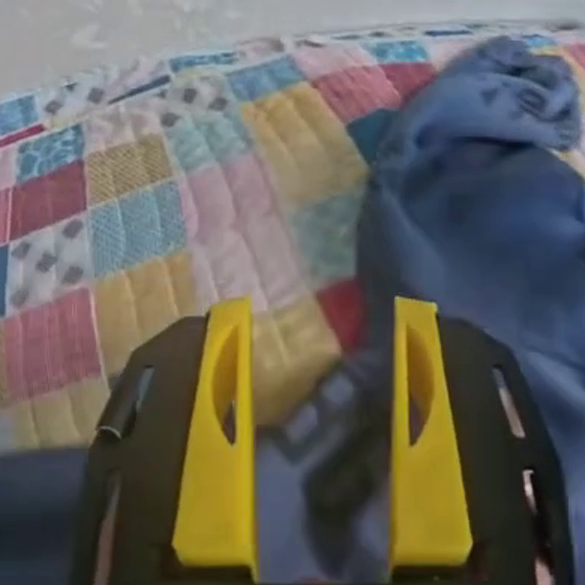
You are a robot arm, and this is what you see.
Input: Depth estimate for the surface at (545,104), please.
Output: roughly 31.2 centimeters
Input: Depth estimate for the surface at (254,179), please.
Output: roughly 28.8 centimeters
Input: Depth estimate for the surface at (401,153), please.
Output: roughly 26.5 centimeters
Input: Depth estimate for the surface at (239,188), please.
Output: roughly 28.5 centimeters
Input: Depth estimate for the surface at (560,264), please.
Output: roughly 23.1 centimeters
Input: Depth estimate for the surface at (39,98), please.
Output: roughly 33.1 centimeters
